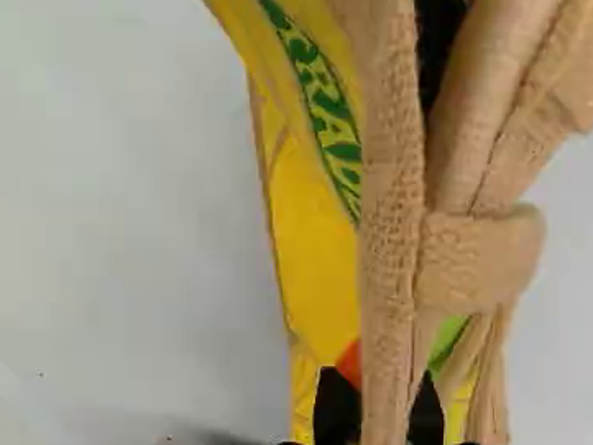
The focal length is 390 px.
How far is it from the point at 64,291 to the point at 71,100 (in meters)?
0.265

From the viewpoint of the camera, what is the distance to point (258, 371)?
60.9 centimetres

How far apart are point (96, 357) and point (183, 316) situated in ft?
0.522

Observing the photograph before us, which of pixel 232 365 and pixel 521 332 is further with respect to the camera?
pixel 232 365

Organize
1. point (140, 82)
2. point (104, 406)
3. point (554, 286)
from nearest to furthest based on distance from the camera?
point (554, 286) < point (140, 82) < point (104, 406)

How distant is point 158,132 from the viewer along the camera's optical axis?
593mm

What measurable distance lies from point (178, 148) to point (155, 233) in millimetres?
123

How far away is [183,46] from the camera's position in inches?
22.59

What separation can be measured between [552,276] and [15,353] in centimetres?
82.9

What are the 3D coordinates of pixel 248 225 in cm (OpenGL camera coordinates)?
(-6.3, -0.8, -58.4)

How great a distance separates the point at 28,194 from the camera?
63.7 centimetres

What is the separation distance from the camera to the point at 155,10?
575mm

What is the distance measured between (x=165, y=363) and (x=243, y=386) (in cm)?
12.6

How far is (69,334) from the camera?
0.655 meters

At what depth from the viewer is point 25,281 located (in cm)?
65.6

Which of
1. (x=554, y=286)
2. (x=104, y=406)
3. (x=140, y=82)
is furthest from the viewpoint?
(x=104, y=406)

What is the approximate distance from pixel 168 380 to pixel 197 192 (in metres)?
0.298

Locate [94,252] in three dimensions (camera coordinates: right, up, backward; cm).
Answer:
(-28.2, -4.8, -63.1)

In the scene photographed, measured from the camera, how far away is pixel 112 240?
0.624 m

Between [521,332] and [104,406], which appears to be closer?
[521,332]

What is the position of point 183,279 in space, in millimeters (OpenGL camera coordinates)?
(-161, -87, -612)

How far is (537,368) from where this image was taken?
0.529 m
